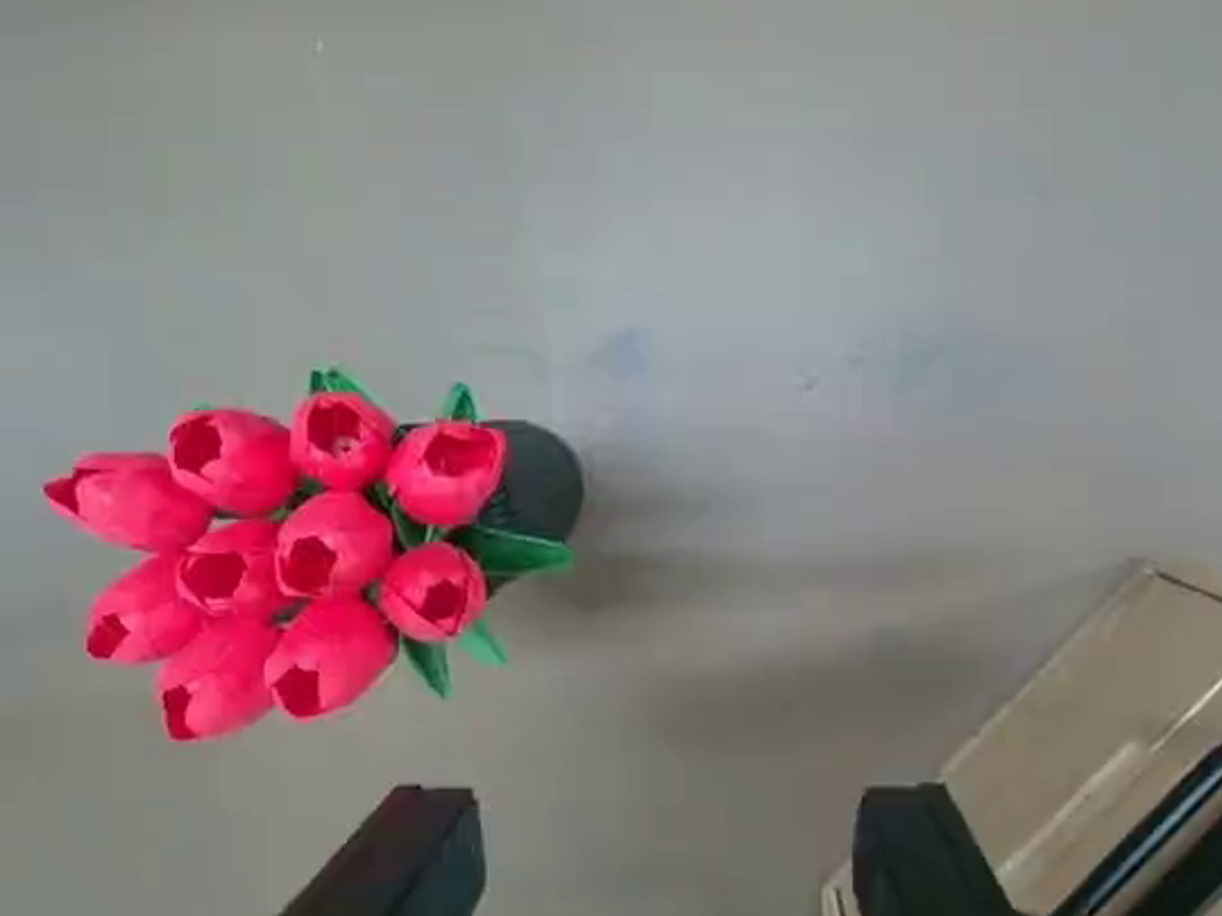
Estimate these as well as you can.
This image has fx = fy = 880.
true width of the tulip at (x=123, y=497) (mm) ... 28
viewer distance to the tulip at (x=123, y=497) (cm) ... 26.5
